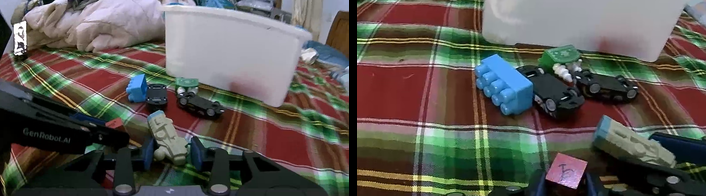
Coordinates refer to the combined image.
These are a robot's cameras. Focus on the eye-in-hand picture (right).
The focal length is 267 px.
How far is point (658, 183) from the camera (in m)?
0.142
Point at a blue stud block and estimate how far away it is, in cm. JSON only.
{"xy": [503, 84], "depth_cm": 18.4}
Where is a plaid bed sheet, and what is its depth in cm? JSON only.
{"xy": [387, 96], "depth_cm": 16.9}
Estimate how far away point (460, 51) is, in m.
0.244
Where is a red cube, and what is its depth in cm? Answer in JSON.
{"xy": [567, 171], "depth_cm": 14.6}
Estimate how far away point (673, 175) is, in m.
0.141
